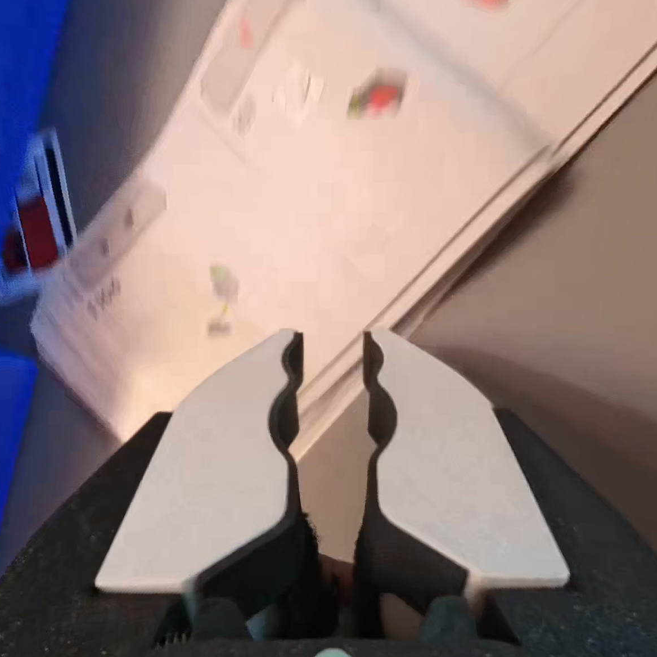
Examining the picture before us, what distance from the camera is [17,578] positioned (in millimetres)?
62

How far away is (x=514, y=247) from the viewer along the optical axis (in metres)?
0.169

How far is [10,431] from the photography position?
19.3 cm

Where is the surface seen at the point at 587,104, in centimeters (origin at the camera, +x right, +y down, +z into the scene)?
(9.1, -7.8, 16.5)

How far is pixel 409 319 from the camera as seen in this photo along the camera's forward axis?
0.175 metres

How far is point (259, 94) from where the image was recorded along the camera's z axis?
0.635 ft

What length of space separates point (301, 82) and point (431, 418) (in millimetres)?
152

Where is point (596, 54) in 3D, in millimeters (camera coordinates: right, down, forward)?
(94, -95, 165)

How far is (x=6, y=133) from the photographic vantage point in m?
0.187

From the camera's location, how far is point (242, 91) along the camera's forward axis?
196 millimetres

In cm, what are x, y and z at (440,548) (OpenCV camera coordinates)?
(1.7, 3.3, 6.4)

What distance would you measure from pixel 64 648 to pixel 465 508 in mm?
59

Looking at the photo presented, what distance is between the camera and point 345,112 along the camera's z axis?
17.9 centimetres

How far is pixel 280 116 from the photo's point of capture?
190 mm
